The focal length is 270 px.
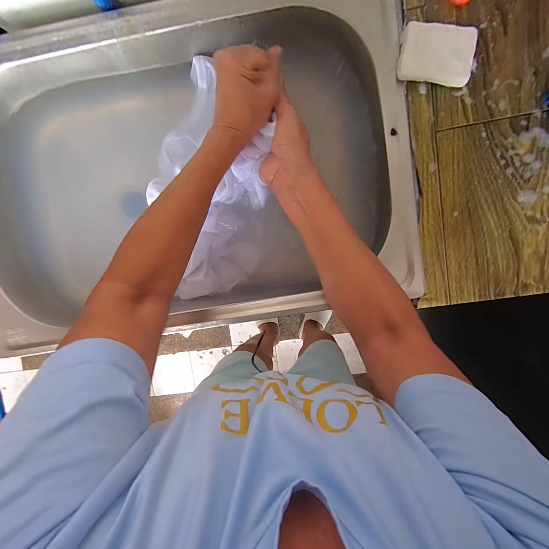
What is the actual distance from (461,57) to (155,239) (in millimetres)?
395

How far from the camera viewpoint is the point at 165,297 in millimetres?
292

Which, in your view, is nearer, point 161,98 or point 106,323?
point 106,323

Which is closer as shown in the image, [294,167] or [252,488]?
[252,488]

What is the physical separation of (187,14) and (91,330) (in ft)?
1.233

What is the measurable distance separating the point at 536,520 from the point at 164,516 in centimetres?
18.2

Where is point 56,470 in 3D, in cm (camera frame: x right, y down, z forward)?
(-11.0, 9.9, 13.6)

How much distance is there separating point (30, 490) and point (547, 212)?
0.525 meters

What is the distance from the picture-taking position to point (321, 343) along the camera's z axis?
0.656 m

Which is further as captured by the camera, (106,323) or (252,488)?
(106,323)

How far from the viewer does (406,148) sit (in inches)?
12.89

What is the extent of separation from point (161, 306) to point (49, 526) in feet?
0.616

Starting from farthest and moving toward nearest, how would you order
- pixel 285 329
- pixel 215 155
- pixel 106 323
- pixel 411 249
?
pixel 285 329
pixel 411 249
pixel 215 155
pixel 106 323

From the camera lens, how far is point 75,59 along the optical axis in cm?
34.9

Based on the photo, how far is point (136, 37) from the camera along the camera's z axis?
0.329m

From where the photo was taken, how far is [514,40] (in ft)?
1.009

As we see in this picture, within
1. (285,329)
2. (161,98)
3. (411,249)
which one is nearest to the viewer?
(411,249)

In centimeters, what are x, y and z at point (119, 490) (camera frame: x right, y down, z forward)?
(-8.0, 11.1, 13.8)

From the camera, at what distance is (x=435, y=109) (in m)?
0.321

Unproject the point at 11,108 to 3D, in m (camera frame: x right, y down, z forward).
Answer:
(-0.368, -0.233, 0.375)

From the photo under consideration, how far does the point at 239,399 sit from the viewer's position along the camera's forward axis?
23.7cm

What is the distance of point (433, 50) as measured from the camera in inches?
11.76

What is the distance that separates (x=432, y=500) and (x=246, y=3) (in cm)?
49.1
